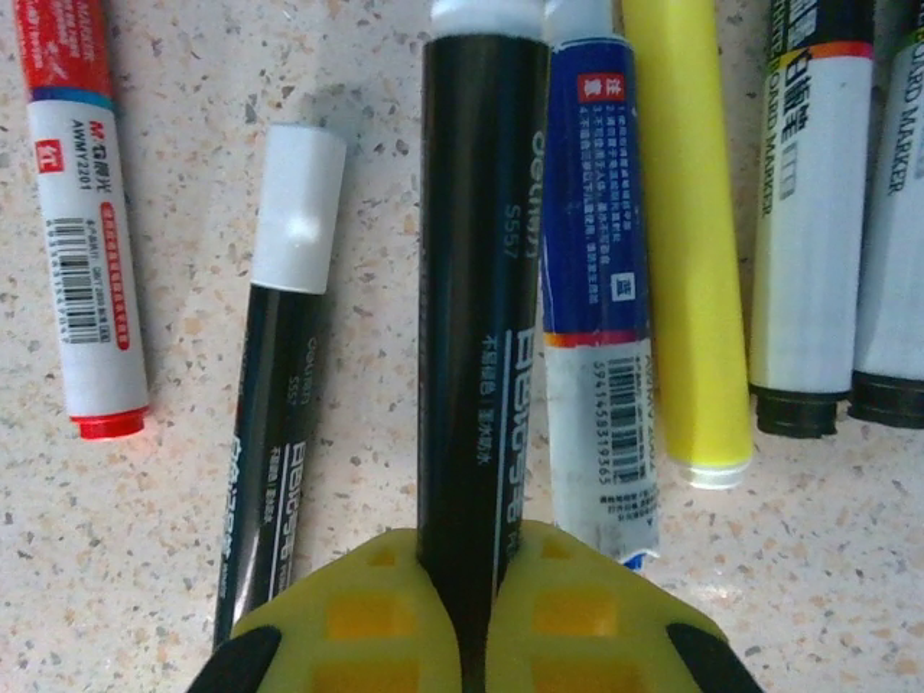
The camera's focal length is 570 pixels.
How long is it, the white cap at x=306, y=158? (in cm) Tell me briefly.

Around 3.0 centimeters, longest side.

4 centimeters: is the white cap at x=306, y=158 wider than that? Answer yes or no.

No.

